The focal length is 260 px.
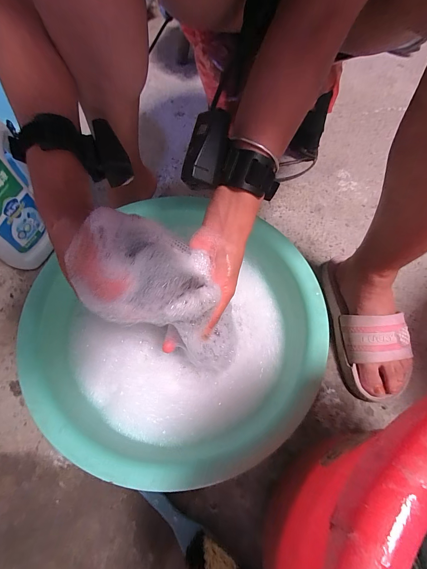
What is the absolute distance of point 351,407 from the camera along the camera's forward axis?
0.393 meters

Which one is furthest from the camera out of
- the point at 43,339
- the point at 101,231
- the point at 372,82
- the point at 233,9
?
the point at 372,82

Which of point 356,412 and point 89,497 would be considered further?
point 356,412

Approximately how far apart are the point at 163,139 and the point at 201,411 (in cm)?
64.9

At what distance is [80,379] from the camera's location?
332 millimetres

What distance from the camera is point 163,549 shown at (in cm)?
30.8

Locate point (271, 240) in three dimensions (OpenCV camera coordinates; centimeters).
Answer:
(8.0, -6.0, 38.1)

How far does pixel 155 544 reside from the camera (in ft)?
1.016

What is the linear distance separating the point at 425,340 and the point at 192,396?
39.7 cm

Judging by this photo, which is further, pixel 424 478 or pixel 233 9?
pixel 233 9

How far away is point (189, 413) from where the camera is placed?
0.993 ft

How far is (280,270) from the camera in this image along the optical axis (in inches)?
14.84

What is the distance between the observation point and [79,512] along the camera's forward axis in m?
0.322

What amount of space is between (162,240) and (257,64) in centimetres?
19.3

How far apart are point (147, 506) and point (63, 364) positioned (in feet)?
0.729

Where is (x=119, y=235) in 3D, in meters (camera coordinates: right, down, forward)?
(-0.085, -0.043, 0.229)

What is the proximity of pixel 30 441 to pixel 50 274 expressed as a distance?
251 millimetres

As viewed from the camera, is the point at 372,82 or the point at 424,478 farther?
the point at 372,82

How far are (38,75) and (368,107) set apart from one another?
2.645 feet

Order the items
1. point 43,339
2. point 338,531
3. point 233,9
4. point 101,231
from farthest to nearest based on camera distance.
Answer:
1. point 233,9
2. point 43,339
3. point 101,231
4. point 338,531

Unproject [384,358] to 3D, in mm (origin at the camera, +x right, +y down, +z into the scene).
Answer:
(241, 107, 383)

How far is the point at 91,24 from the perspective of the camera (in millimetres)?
215

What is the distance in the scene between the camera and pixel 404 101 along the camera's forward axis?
2.549 ft
